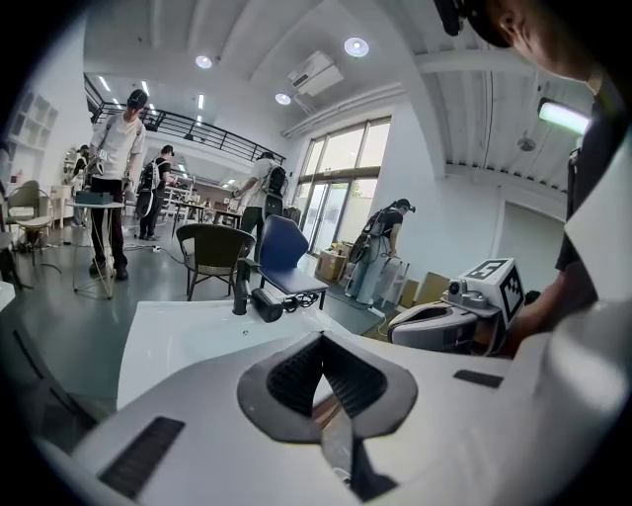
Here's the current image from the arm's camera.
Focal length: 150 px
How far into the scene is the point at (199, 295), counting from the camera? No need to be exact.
1.1 metres.

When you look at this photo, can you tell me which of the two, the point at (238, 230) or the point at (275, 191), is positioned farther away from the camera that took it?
The point at (275, 191).

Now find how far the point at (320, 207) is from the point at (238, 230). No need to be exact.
3.9 metres.

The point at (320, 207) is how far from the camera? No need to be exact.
4.5 metres.

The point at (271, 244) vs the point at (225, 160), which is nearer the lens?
The point at (271, 244).

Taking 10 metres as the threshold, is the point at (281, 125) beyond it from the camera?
No.

